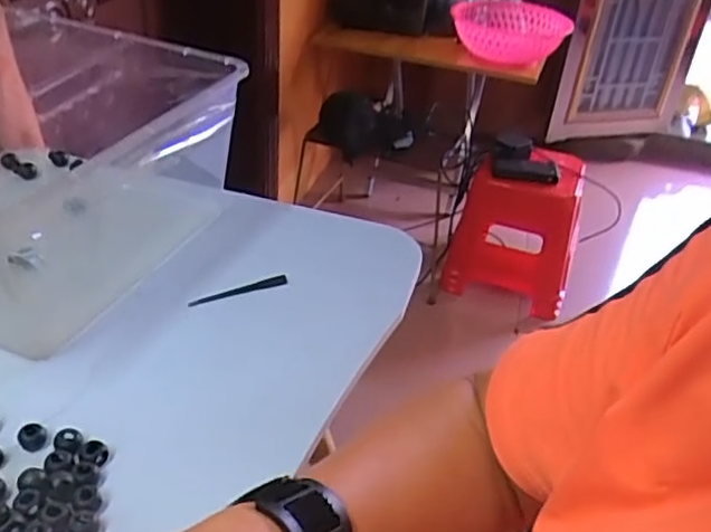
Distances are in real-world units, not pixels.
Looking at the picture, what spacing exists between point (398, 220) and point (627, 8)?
845 mm

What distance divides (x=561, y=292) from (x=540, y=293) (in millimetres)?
53

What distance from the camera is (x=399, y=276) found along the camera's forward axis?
0.629m

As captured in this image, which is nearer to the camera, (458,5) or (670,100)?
(458,5)

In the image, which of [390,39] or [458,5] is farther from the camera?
[390,39]

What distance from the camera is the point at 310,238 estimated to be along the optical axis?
0.662 m

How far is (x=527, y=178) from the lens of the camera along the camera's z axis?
5.131ft

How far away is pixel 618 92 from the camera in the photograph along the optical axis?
211.0 centimetres

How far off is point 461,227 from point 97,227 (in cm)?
129.6

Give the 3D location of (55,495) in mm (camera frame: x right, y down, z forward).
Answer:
(-182, 140, 419)

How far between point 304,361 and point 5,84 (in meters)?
0.486

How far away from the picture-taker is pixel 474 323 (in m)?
1.685

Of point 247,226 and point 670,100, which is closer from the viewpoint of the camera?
point 247,226

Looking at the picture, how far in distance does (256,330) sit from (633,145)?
202.1cm

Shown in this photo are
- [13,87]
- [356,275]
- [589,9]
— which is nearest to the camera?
[356,275]

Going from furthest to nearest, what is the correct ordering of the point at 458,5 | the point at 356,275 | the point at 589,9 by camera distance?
the point at 589,9
the point at 458,5
the point at 356,275

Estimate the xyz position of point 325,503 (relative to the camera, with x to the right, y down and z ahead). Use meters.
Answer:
(-0.013, 0.103, 0.299)

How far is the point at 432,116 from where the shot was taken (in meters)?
1.592

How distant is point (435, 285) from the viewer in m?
1.701

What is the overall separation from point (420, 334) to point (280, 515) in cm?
136.1

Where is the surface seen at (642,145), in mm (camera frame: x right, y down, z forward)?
(961, -403, 2312)

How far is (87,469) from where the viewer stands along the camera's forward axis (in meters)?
0.434

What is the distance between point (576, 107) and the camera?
2086 mm
